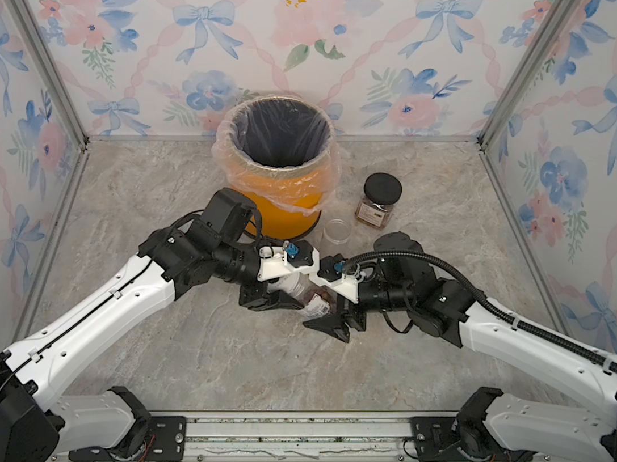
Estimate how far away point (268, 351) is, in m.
0.86
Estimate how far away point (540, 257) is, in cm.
105.6
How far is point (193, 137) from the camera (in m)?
1.24
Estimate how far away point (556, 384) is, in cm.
49.1
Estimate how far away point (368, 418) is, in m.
0.79
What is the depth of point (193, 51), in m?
1.06
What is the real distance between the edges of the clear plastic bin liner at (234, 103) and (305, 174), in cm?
23.7
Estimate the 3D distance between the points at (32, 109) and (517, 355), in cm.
107.9
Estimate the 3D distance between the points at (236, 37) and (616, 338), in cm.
101.2
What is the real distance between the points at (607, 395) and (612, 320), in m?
0.51
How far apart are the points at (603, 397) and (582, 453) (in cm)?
12.3
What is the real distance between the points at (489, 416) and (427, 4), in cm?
82.5
